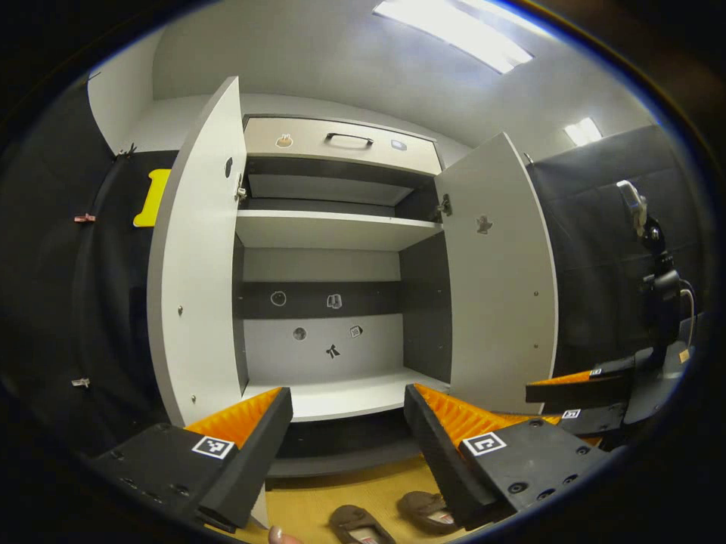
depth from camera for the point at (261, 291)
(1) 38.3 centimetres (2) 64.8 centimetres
2
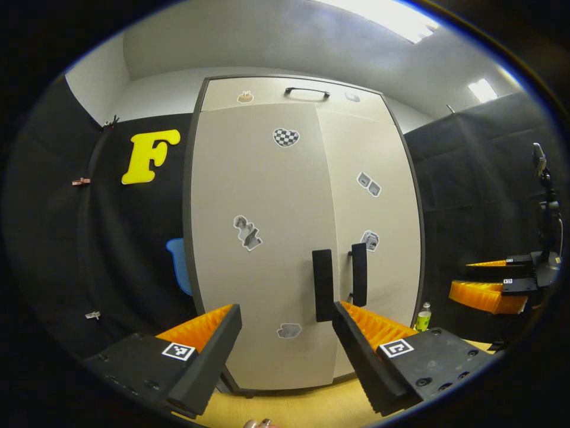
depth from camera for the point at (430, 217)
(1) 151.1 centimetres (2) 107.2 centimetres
2
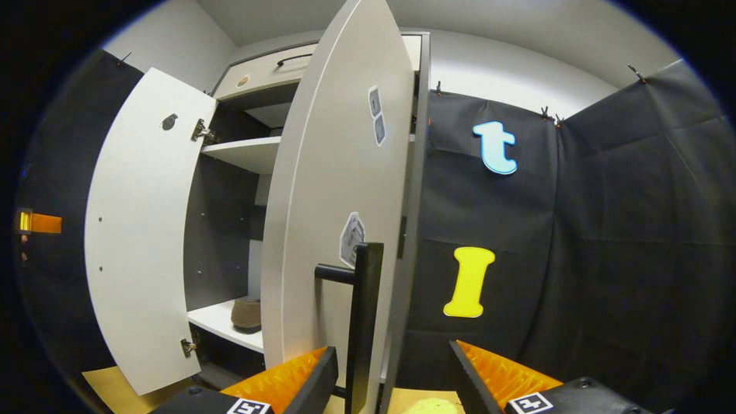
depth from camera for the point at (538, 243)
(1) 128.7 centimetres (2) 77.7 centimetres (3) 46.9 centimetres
2
